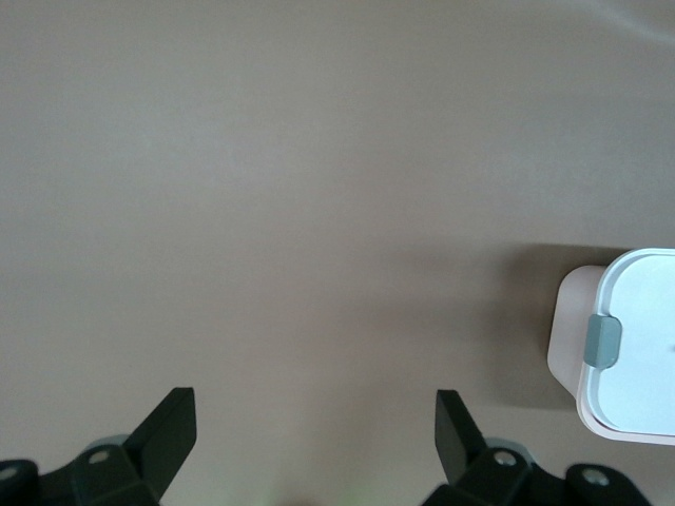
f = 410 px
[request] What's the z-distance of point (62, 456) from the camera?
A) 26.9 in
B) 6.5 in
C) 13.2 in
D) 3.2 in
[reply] A
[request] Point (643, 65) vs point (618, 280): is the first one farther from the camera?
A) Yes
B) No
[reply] A
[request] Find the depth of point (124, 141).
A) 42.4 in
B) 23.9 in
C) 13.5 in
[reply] B
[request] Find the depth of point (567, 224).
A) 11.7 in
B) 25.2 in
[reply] B
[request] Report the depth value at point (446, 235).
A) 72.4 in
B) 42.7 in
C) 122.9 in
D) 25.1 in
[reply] D
